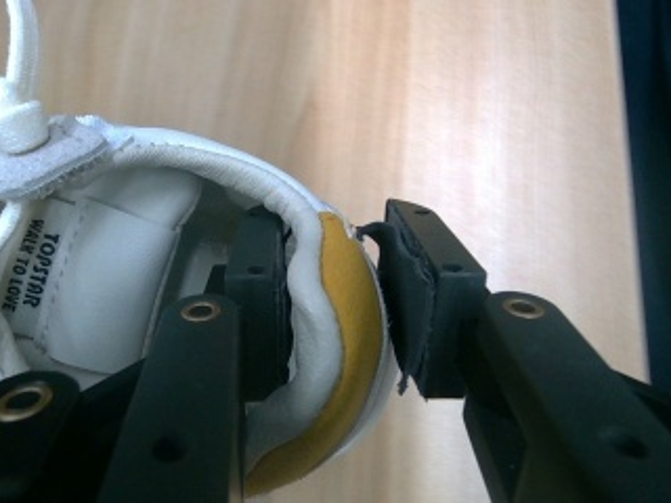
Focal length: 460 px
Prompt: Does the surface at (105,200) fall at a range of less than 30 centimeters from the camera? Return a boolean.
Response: True

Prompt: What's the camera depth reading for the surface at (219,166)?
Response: Roughly 10.2 centimeters.

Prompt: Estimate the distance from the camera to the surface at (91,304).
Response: Roughly 10.6 centimeters.

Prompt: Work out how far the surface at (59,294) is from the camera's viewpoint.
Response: Roughly 10.5 centimeters.

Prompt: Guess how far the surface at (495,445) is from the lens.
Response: Roughly 7.5 centimeters.

